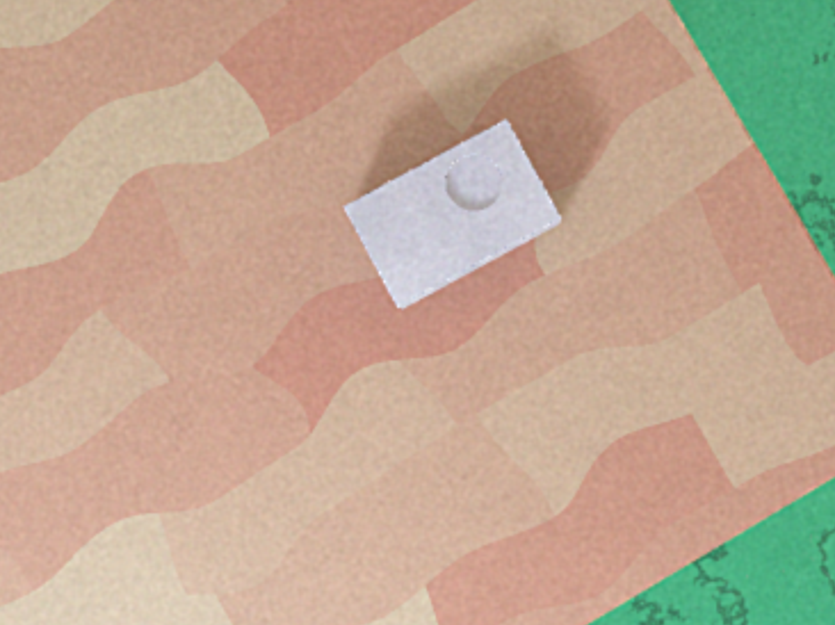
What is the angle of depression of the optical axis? Roughly 85°.
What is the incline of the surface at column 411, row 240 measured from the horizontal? Roughly 0°.
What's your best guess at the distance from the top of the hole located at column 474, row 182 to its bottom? Roughly 3 mm.
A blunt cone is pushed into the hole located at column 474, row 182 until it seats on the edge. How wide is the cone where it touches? Roughly 28 mm.
